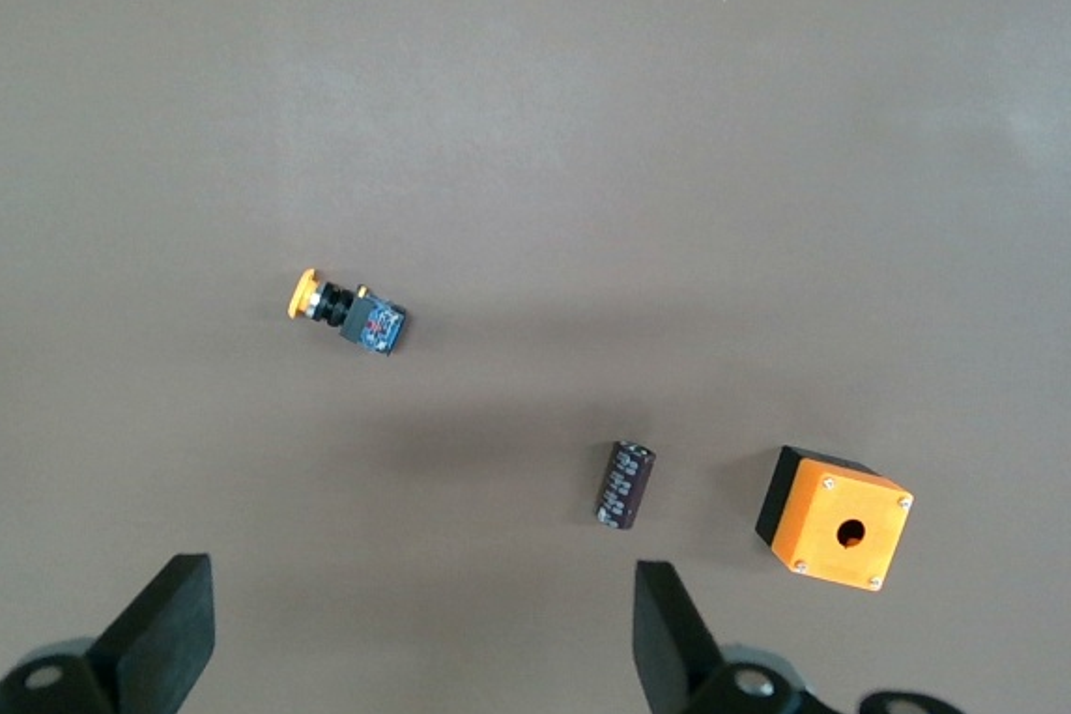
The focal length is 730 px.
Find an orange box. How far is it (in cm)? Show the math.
Location: (832, 514)
Edge pixels: (812, 577), (850, 463)
Size in pixels = √((850 - 812)² + (577 - 463)²) = 120 px
Real size ≈ 8.7 cm
Depth = focal length × real size / size in pixels = 730 × 8.7 / 120 = 52.9 cm
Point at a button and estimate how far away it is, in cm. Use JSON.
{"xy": [346, 314], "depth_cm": 51.9}
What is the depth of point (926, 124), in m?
0.533
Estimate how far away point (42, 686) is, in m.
0.104
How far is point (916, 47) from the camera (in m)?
0.524
